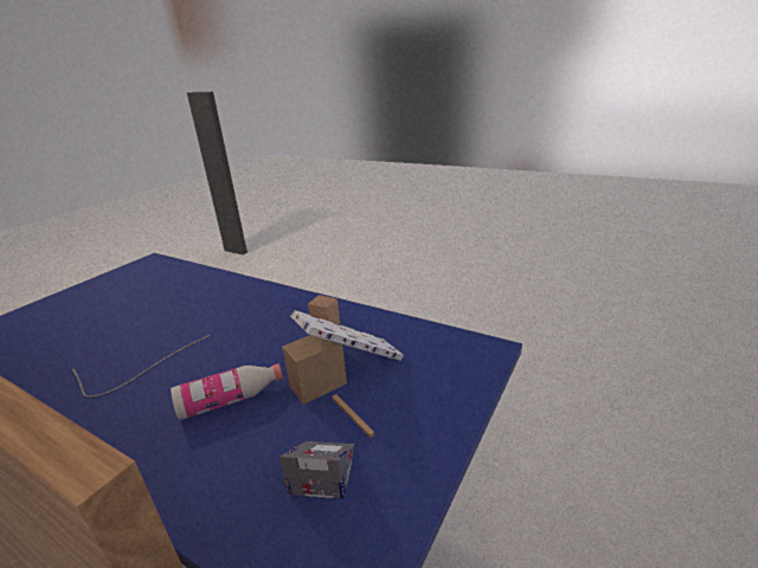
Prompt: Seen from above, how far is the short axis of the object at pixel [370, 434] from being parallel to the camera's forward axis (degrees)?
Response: 53 degrees.

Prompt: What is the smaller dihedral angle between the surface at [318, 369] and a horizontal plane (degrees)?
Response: 90 degrees.

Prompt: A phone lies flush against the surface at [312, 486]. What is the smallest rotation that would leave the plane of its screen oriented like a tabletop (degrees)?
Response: 90 degrees.

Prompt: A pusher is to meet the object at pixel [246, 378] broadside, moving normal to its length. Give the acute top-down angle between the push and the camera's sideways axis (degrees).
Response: 67 degrees.

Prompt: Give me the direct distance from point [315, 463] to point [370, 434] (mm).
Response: 142 millimeters.

